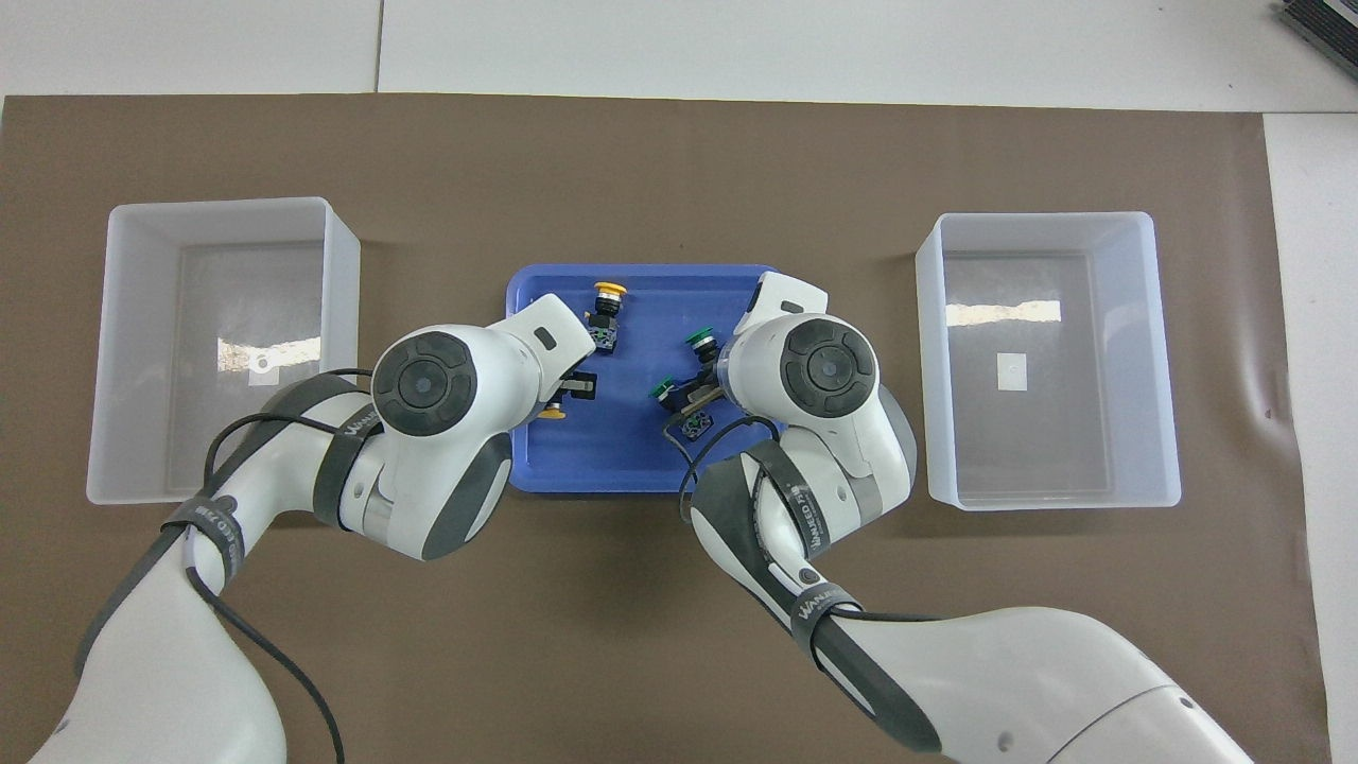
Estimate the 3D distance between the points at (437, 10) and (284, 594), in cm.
74.9
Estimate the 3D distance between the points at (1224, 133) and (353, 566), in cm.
119.9
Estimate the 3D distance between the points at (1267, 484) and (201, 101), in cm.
139.4
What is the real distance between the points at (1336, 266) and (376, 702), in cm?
126.6
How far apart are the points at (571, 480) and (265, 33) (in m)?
0.703
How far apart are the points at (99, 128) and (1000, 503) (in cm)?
121.6
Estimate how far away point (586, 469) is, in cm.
85.6
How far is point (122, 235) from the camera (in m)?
0.813
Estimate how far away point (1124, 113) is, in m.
0.932
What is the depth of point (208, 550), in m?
0.457
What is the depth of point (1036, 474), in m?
0.862
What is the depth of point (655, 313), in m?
0.888
